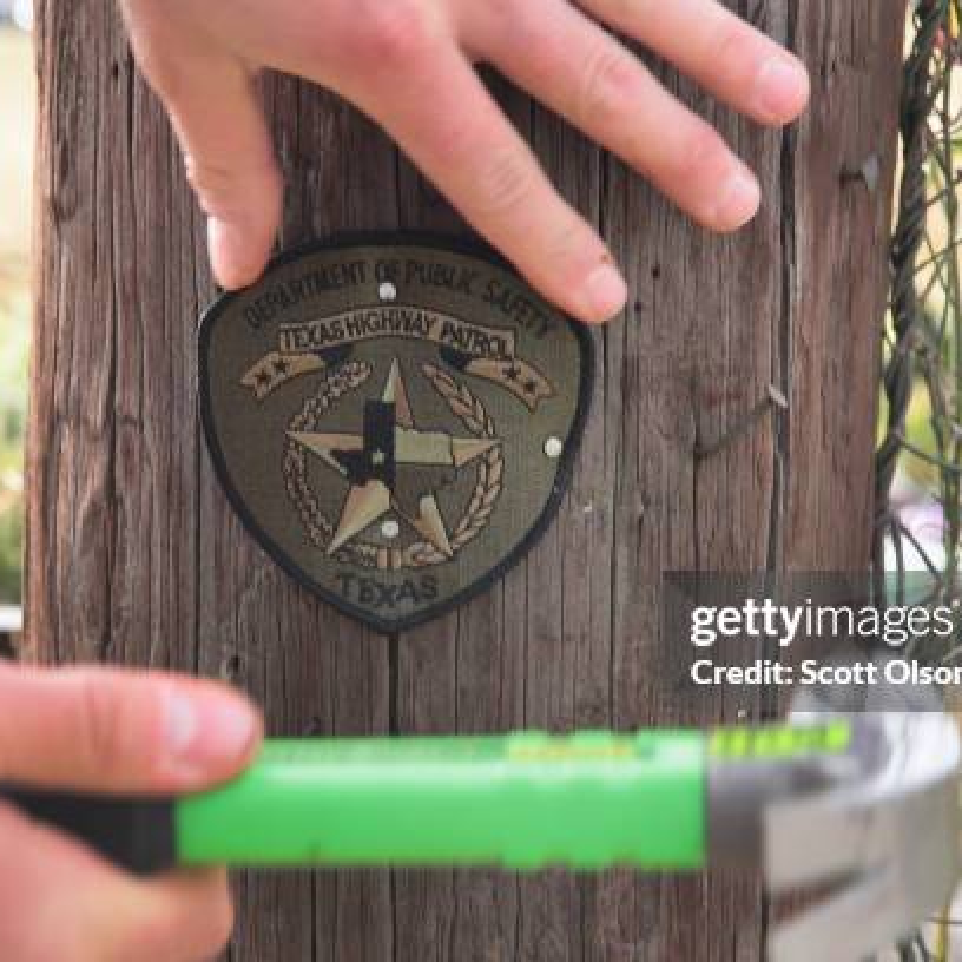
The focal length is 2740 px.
The distance from the camera to the texas highway patrol patch seen at x=392, y=418 is 688 mm.
The texas highway patrol patch seen at x=392, y=418 measures 98 mm across.
